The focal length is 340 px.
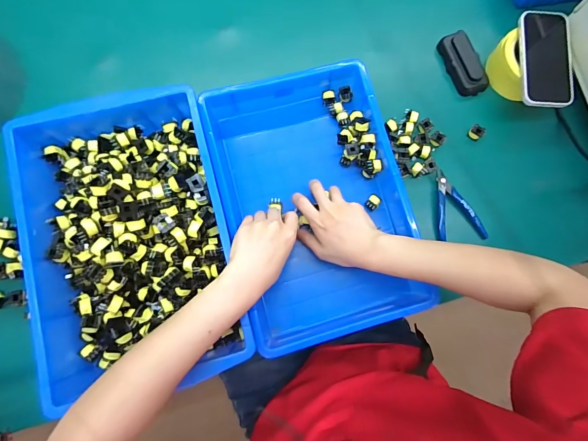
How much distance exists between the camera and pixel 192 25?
0.579 metres

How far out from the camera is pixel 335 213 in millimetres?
441

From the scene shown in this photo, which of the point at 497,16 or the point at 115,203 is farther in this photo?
the point at 497,16

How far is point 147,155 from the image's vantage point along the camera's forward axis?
0.461 m

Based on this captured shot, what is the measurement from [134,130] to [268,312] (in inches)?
12.44

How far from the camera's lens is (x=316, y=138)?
520 mm

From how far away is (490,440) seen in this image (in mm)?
235

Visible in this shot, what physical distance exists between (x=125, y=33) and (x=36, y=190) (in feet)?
0.950

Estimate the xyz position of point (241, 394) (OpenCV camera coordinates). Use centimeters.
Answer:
(-8.7, 29.4, 57.6)

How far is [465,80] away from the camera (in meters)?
0.516

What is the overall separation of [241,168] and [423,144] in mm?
284

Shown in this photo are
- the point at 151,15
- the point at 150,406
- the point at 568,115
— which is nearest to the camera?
the point at 150,406

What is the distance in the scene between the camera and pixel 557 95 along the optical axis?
486mm

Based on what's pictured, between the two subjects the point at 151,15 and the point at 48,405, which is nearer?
the point at 48,405

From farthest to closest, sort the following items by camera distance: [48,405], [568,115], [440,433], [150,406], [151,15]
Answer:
[151,15] → [568,115] → [48,405] → [150,406] → [440,433]

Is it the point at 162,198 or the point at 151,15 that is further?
the point at 151,15

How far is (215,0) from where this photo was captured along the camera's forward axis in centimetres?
57.9

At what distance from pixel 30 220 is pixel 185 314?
0.774 feet

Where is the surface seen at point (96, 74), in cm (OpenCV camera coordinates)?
(-31.6, -23.6, 56.8)

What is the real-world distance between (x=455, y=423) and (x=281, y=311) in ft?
0.859

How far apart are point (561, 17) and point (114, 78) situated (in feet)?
2.331

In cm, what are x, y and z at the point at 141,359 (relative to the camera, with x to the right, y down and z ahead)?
(-14.5, 13.4, 33.6)

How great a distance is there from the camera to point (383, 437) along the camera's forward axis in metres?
0.290
